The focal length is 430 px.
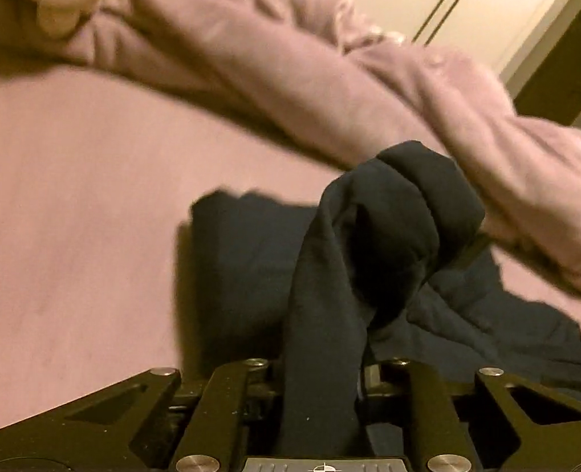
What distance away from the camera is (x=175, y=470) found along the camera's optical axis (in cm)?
6.0

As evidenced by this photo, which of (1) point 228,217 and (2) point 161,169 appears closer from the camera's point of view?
(1) point 228,217

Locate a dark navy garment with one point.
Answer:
[521,318]

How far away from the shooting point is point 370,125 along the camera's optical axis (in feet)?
1.74

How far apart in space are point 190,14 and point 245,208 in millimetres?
312

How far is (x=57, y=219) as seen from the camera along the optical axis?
11.68 inches

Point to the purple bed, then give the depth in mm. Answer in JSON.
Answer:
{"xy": [8, 216], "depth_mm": 274}

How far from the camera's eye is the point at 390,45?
0.58 meters

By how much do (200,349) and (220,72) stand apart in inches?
14.00

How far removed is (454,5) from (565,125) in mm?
1676

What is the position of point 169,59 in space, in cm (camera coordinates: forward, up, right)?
(49.0, 22.1, -15.5)

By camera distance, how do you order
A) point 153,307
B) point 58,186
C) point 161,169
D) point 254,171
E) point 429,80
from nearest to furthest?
point 153,307 → point 58,186 → point 161,169 → point 254,171 → point 429,80

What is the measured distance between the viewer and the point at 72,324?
243 mm

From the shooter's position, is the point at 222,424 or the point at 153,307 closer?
the point at 222,424

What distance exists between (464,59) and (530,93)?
9.897 feet

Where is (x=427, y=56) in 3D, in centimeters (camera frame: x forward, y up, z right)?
(91.8, 43.2, 32.2)

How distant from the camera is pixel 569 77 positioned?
2.79 metres

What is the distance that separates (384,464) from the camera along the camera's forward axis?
6.1cm

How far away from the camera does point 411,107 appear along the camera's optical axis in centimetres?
56.7
